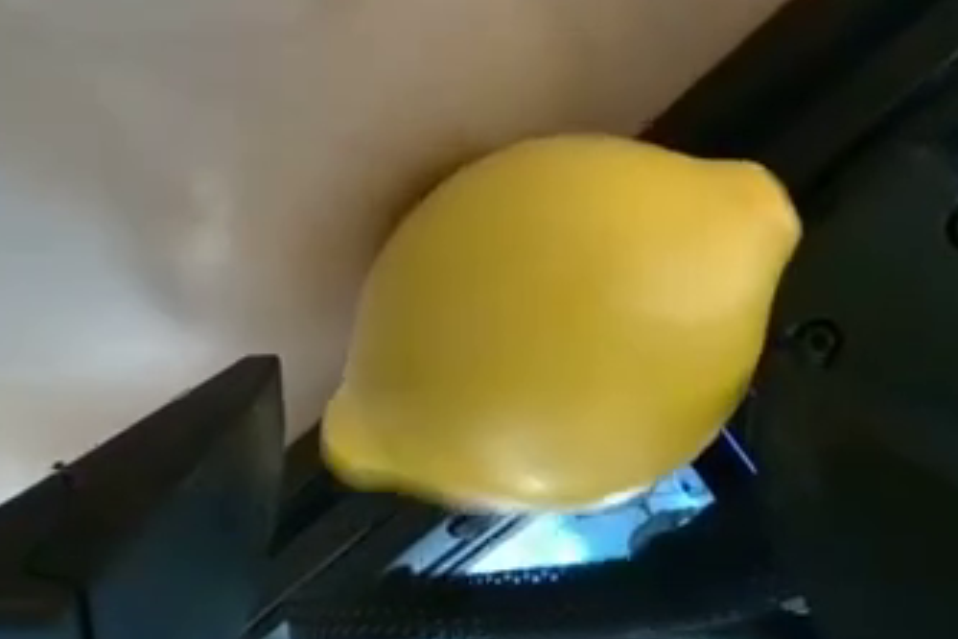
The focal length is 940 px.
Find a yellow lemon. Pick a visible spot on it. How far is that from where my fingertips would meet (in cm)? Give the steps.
Where the fingertips would meet: at (516, 390), depth ≈ 10.9 cm
Yellow lemon: at (565, 320), depth ≈ 10.6 cm
Forward = object depth - fingertip depth = 10.6 - 10.9 = -0.3 cm
Right of the fingertips ≈ 0.5 cm
Down from the fingertips ≈ -0.8 cm
Total distance = √(forward² + right² + down²) = √((-0.3)² + 0.5² + (-0.8)²) = 1.0 cm
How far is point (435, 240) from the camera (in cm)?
11.7
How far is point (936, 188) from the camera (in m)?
0.112
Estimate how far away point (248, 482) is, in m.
0.090
